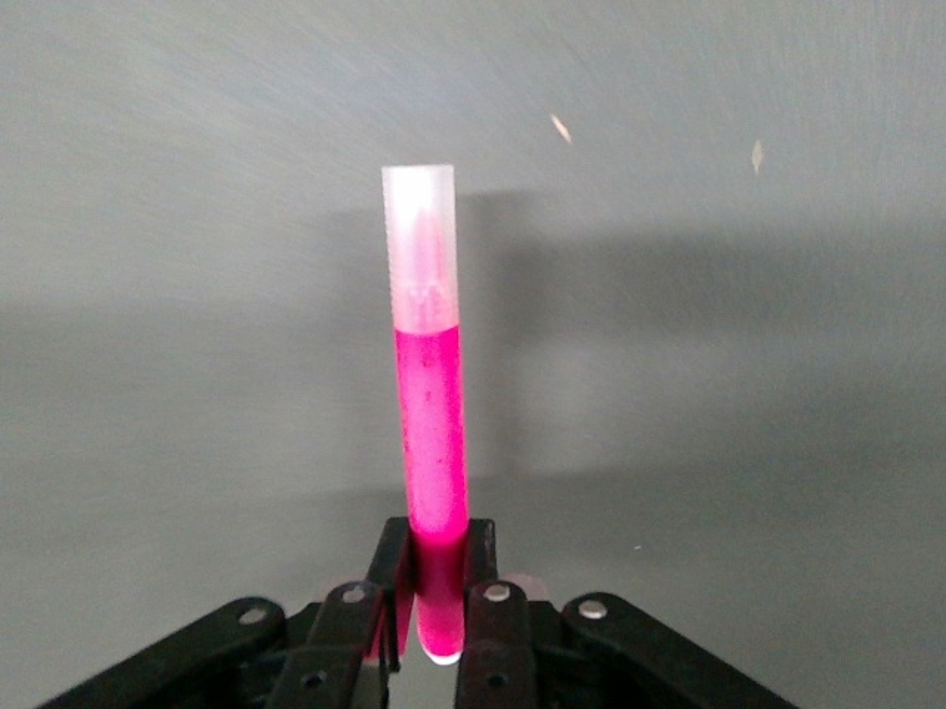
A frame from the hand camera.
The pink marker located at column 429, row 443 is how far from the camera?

5.1 in

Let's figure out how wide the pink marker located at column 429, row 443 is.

0.6 in

